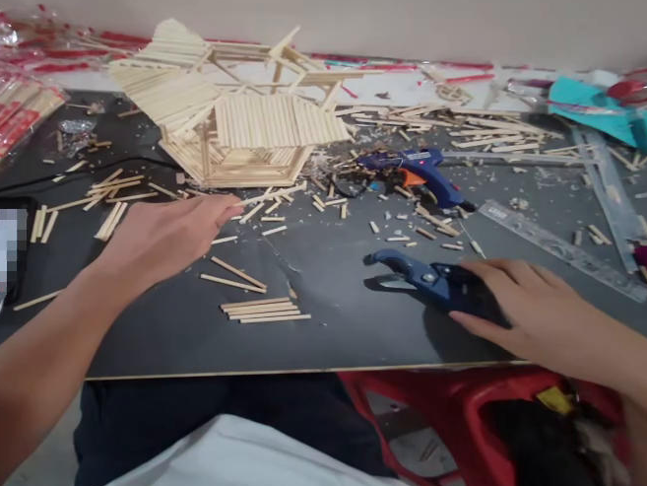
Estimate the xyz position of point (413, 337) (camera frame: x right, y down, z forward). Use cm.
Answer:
(8.2, 12.2, 34.9)

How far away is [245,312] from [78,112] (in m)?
0.397

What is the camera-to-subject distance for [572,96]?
0.602 meters

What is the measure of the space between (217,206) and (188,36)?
25.2cm

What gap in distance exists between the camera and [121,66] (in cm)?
23.9

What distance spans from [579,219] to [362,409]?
710mm

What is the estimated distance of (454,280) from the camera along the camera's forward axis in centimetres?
38.2

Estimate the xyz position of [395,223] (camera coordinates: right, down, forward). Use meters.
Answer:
(0.078, -0.032, 0.408)

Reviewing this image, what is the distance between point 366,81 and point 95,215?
479mm

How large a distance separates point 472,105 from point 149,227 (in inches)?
21.77

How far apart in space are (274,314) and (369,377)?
58.8 centimetres

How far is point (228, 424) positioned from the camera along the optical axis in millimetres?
304

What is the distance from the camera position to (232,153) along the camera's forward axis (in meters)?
0.367

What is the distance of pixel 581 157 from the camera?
558 mm

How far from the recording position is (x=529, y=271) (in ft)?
1.153

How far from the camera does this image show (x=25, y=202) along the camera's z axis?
0.263 metres

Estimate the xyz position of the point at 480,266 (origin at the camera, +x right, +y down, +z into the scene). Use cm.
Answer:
(14.4, 2.9, 36.2)

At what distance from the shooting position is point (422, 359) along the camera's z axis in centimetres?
34.5
